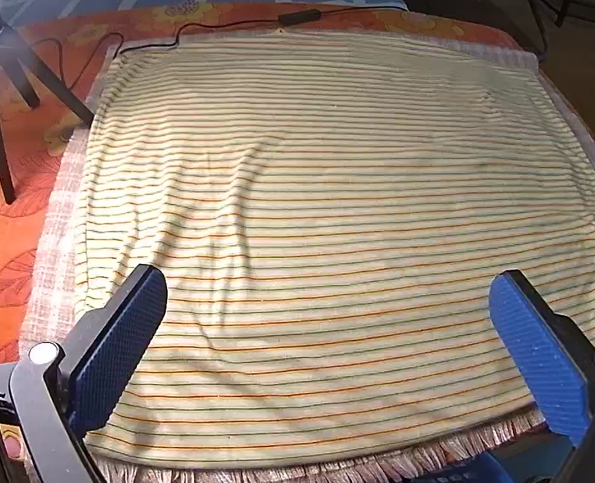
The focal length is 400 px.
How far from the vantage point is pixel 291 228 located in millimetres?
328

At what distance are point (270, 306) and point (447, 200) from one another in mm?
192

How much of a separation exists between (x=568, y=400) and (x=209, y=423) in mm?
229

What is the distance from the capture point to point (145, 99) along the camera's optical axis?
0.399m

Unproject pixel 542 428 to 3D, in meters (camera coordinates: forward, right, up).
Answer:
(0.248, 0.187, -0.162)

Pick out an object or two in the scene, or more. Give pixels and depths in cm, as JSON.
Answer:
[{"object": "striped cloth", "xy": [336, 203], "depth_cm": 34.2}]

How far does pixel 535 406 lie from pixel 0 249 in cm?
48.2

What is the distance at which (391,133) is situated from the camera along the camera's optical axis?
0.395m

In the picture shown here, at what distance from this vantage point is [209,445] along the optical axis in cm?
23.6

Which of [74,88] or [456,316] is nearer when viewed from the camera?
[456,316]

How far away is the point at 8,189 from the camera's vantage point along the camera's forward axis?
1.061ft

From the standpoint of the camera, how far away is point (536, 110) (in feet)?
1.478

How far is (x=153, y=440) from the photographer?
0.233m

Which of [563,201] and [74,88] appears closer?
[563,201]

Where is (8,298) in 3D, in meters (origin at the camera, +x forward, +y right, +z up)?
(0.280, -0.253, -0.065)

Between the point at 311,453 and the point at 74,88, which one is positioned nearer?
the point at 311,453

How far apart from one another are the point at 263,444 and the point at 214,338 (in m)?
0.083

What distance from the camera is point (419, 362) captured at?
0.274 meters
